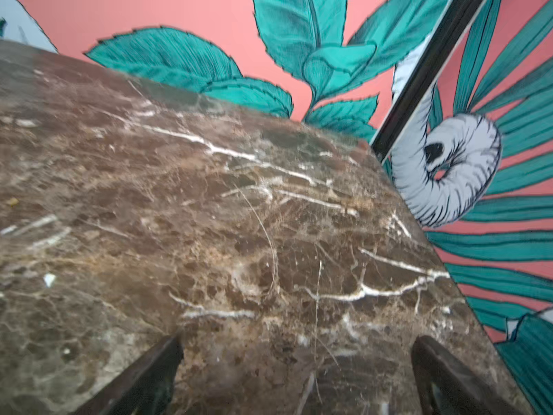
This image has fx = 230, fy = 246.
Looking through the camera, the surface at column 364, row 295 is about 20.6 cm away.
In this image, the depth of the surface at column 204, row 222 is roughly 21.8 cm.
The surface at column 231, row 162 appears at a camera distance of 29.2 cm.
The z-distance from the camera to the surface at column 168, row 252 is 18.9 cm.
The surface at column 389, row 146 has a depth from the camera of 48.8 cm.
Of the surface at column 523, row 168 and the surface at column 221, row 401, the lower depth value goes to the surface at column 221, row 401.
